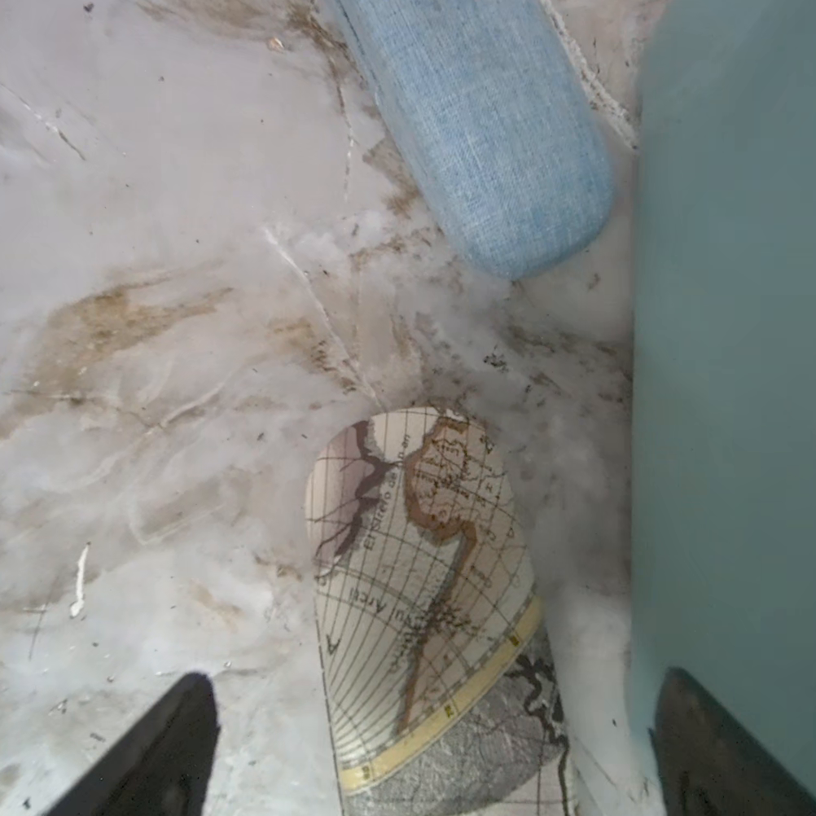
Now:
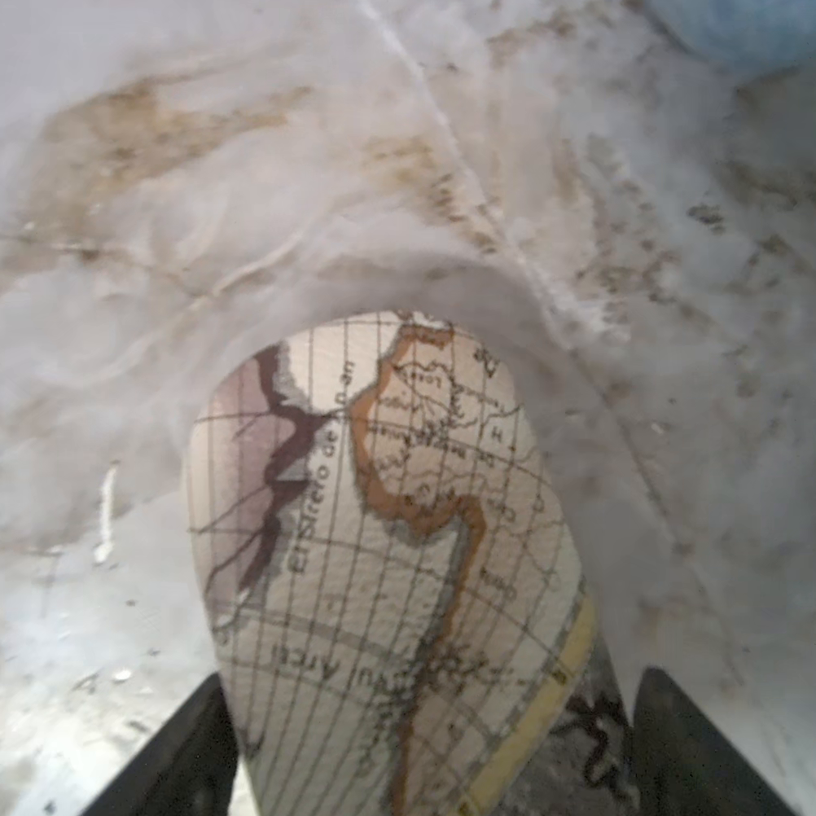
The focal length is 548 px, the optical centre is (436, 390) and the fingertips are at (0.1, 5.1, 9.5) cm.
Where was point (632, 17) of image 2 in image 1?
[442, 239]
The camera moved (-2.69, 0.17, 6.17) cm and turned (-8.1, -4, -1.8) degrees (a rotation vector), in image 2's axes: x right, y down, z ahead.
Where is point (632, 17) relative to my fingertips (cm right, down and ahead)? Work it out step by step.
Match in image 1: (442, 239)
Lens distortion: small
With the camera's turn undone = (442, 239) rotated by (8.1, 4, 1.8) degrees = (488, 152)
Shift in x = 488 - 632 = -144 px
Pixels from centre = 488 - 436 = 52 px
Depth = (focal length * move right - pixels from centre * move ahead) / shift = (548 * (-2.69) - 52 * 6.17) / (-144) = (-1474.12 - 320.84) / (-144) = -1794.96 / (-144) = 12.5 cm
Right of the camera ≈ 4.4 cm
Down from the camera ≈ -8.0 cm
From the fingertips = (right, down, depth) - fingertips = (4.4, -8.0, 12.5) - (0.1, 5.1, 9.5) = (4.3, -13.1, 3.0) cm
Would closing now pinch that exact spot? no
